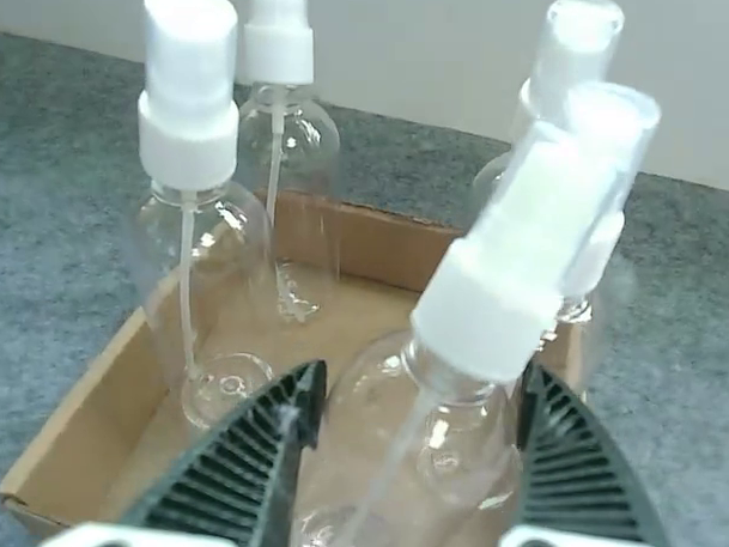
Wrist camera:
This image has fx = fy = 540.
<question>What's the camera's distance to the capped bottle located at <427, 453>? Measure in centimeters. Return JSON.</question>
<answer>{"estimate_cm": 9.8}</answer>
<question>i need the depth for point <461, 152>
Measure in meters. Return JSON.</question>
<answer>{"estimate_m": 0.353}</answer>
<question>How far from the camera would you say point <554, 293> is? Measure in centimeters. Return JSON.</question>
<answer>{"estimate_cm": 9.3}</answer>
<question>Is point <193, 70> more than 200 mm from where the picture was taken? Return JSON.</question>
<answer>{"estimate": false}</answer>
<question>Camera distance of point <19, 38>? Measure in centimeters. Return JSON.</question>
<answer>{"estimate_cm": 44.0}</answer>
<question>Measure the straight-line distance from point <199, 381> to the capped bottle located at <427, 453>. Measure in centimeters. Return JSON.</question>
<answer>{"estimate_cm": 14.0}</answer>
